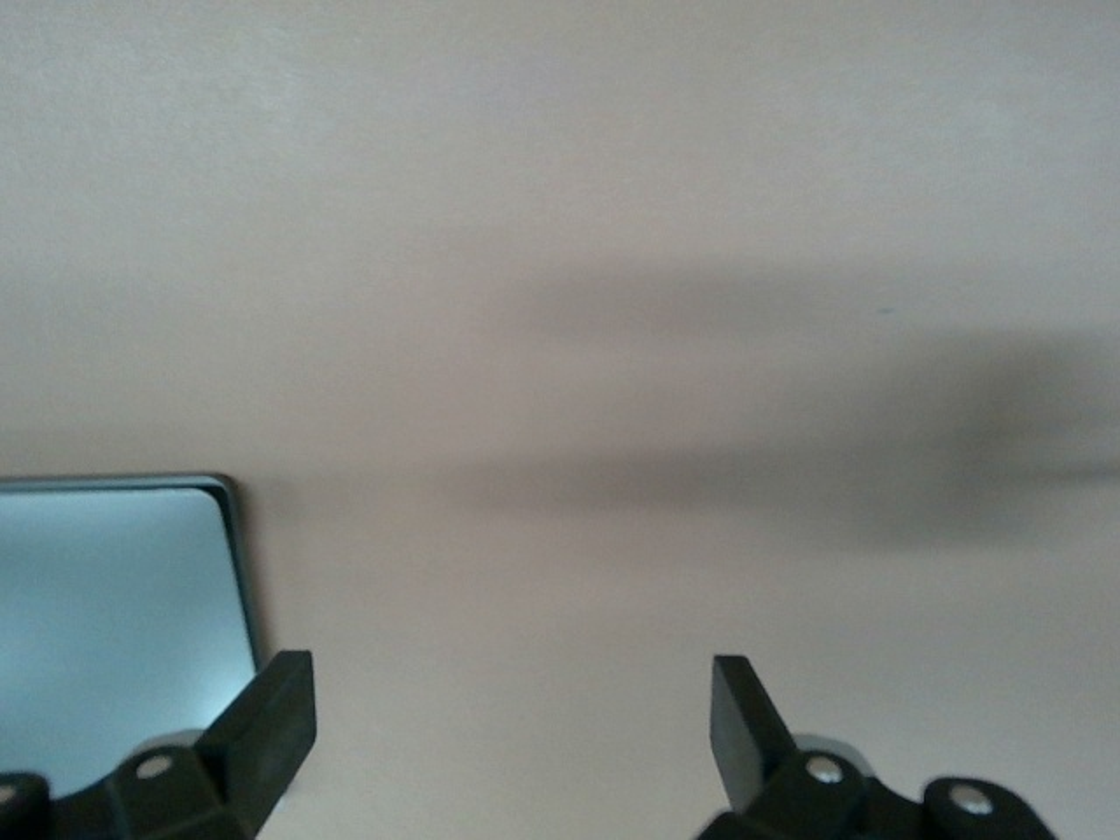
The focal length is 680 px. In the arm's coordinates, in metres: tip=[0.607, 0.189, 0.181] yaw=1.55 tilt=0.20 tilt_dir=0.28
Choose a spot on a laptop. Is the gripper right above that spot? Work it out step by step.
Laptop: pixel (105, 613)
Spot straight below the gripper: (516, 430)
Gap right in the image ≈ -0.214 m
Gap up in the image ≈ -0.089 m
Image right, in the arm's axes = (cos(yaw), sin(yaw)) = (cos(1.55), sin(1.55)) = (0.021, 1.000)
Image up, in the arm's axes = (-sin(yaw), cos(yaw)) = (-1.000, 0.021)
Move = gap right * image right + gap up * image up = -0.214 * (0.021, 1.000) + (-0.089) * (-1.000, 0.021) = (0.085, -0.216) m
Goal = tip + move = (0.607, 0.189) + (0.085, -0.216) = (0.692, -0.027) m
Length of the move = sqrt(0.085^2 + (-0.216)^2) = 0.232 m
Lined up (within 0.02 m)? 0.232 >= 0.02, so no
